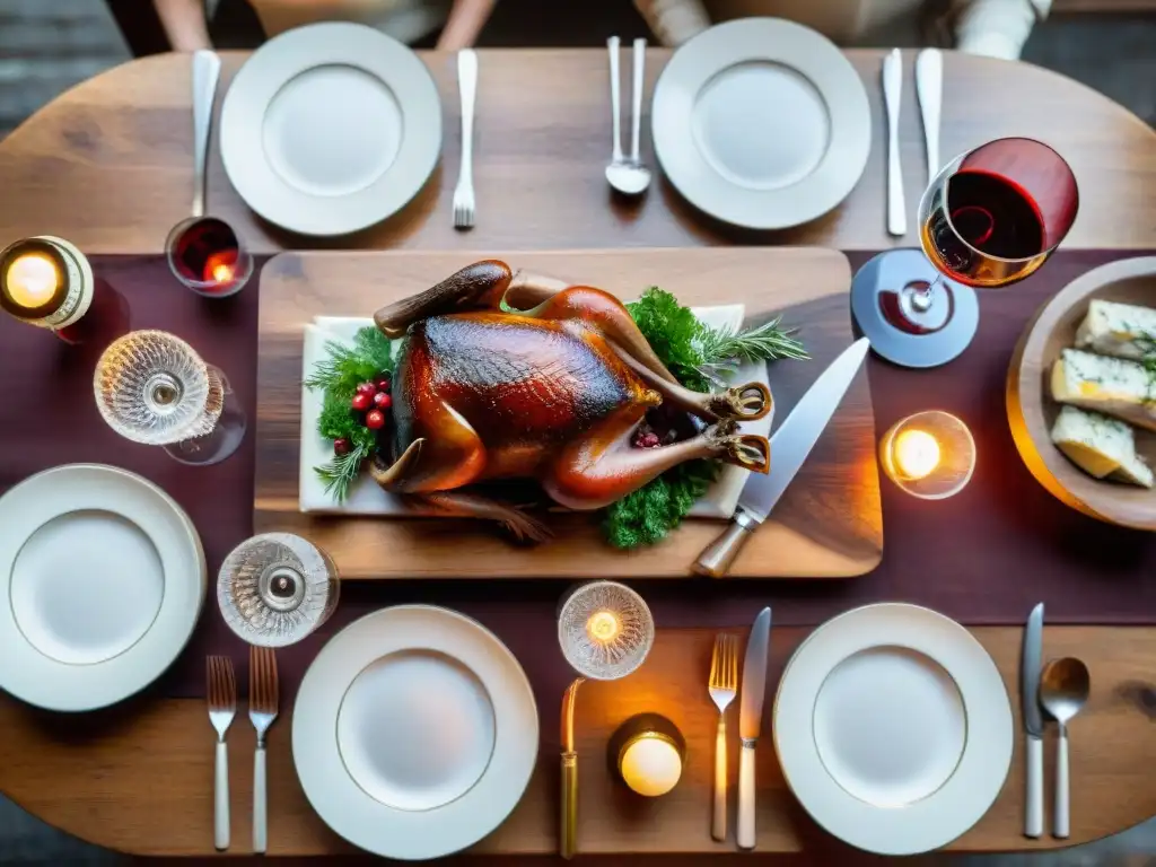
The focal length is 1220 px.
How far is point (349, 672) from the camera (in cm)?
115.9
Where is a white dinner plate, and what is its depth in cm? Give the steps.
Position in the image: (894, 728)
Edge pixels: (857, 609), (930, 849)
Apparent size = sqrt((930 - 857)^2 + (849 - 609)^2) = 251 px
Physical size: about 24.0 cm
Distance = focal length * physical size / apparent size = 1220 * 24.0 / 251 = 116.7 cm
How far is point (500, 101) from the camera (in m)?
1.270
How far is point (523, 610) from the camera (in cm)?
119.3
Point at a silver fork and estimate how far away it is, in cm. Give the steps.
Position in the image: (721, 701)
Edge pixels: (717, 839), (724, 633)
Apparent size = sqrt((724 - 717)^2 + (839 - 633)^2) = 206 px
Physical size: about 19.8 cm
Distance = focal length * physical size / apparent size = 1220 * 19.8 / 206 = 117.3 cm
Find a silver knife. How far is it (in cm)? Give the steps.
Position in the image: (752, 721)
Edge pixels: (742, 847), (761, 611)
Apparent size = sqrt((761 - 742)^2 + (847 - 611)^2) = 237 px
Physical size: about 22.5 cm
Distance = focal length * physical size / apparent size = 1220 * 22.5 / 237 = 115.8 cm
